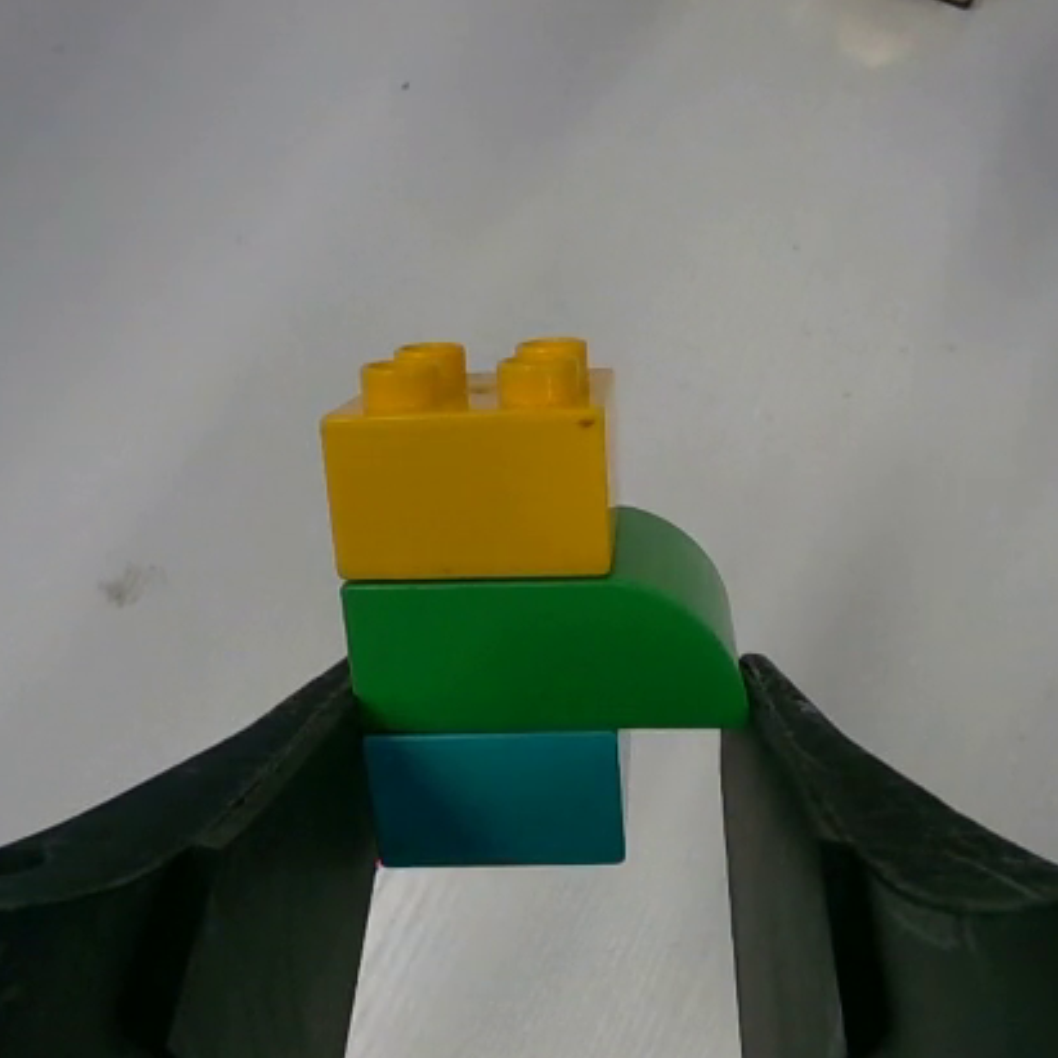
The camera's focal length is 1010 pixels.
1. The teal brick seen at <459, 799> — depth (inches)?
4.9 in.
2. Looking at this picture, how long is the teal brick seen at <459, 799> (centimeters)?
3.1 cm.
